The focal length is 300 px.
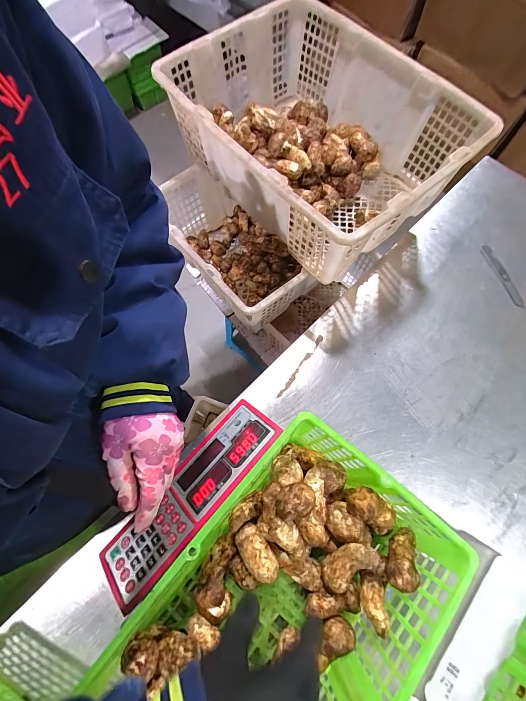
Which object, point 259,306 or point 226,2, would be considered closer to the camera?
point 259,306

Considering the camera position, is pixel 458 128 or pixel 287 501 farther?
pixel 458 128

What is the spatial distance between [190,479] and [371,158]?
688 millimetres

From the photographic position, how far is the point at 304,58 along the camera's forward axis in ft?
2.223

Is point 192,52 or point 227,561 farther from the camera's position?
point 192,52

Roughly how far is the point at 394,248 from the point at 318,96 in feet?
1.356

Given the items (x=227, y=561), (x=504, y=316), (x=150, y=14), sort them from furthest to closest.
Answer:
1. (x=150, y=14)
2. (x=504, y=316)
3. (x=227, y=561)

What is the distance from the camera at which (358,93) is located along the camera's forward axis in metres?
0.637

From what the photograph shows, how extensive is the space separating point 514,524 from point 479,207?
652mm

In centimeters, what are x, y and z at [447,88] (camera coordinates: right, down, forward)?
(30.7, -43.5, 52.1)

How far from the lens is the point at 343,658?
1.004 ft

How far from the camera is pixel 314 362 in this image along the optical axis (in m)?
0.556

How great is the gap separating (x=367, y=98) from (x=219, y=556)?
2.763ft

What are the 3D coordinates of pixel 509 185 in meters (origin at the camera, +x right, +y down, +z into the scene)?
(0.576, -0.384, 0.725)

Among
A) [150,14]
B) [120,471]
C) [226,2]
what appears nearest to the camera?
[120,471]

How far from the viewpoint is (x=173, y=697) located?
18.6cm

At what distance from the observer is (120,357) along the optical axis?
0.273 m

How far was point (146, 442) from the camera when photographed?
0.884 ft

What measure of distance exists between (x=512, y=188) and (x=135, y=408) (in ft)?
3.056

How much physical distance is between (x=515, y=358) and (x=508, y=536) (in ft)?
0.989

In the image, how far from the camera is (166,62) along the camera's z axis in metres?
0.523

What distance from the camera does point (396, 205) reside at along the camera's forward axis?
1.403 ft

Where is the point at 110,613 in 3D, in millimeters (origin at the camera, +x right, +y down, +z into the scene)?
(-226, 391, 436)
